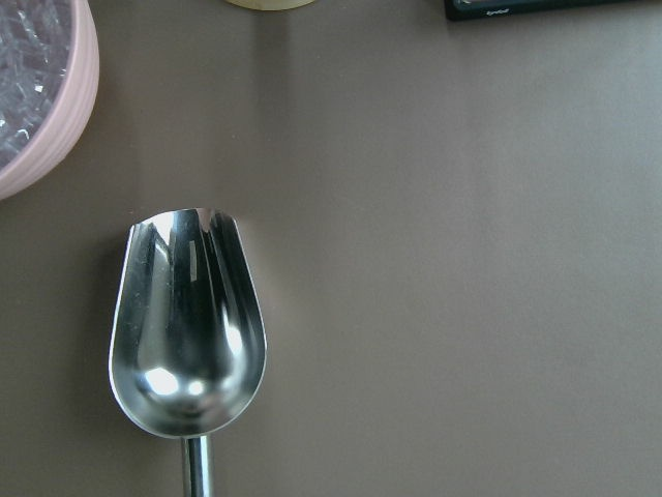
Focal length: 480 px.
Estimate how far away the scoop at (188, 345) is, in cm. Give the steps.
Actual span ≈ 14.3 cm
Opposite edges: (177, 438), (205, 211)
Span in the image = √((205 − 177)² + (438 − 211)²) = 229 px
Distance from the camera = focal length × actual span ÷ span in the image = 480 × 14.3 ÷ 229 = 30.0 cm
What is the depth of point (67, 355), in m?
0.328
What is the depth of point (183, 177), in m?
0.332
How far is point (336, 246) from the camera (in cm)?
33.4
